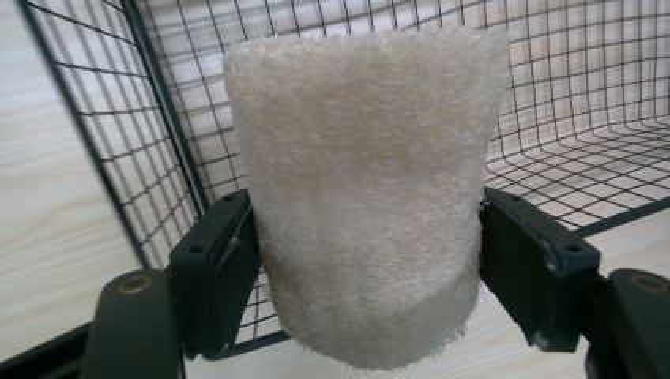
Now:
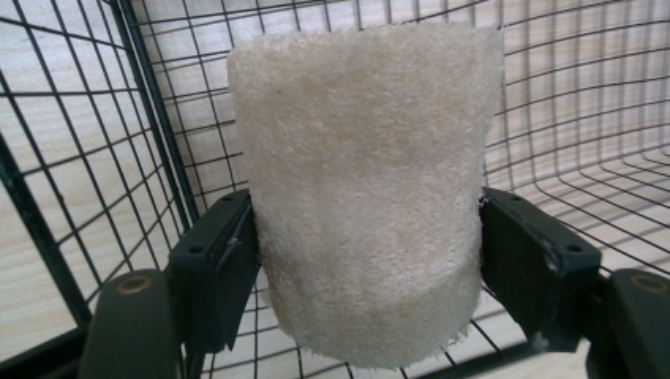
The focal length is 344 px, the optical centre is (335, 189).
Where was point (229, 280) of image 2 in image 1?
on the gripper
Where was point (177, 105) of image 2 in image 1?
[188, 118]
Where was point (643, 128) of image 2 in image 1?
[575, 115]
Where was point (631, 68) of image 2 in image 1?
[557, 66]
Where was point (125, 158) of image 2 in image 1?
[143, 162]
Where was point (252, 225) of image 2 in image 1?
on the gripper
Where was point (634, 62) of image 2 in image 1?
[559, 61]
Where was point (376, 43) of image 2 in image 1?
moved
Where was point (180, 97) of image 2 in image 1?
[190, 111]
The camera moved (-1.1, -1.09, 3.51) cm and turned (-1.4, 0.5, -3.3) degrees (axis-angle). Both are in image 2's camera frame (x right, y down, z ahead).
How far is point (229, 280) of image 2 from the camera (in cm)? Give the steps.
In image 1: it moves with the camera, so can't triangulate
Estimated depth ≈ 7.3 cm
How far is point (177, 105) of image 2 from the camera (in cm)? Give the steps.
In image 1: (188, 118)
Lens distortion: small
Without the rotation = (188, 118) rotated by (1.4, -0.5, 3.3) degrees = (188, 100)
Disparity in x = 188 − 177 = 11 px
Pixels from centre = 188 − 335 = -147 px
Depth = (focal length × move right − pixels from centre × move ahead) / disparity = (344 × (-1.1) − (-147) × 3.51) / 11 = (-378.4 − (-515.97)) / 11 = 137.57 / 11 = 12.5 cm
